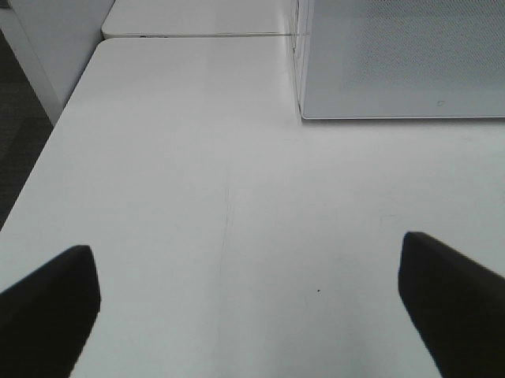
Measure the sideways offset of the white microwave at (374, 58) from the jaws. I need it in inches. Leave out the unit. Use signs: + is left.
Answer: -6.0
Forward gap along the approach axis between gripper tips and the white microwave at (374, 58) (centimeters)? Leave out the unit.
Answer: 37.8
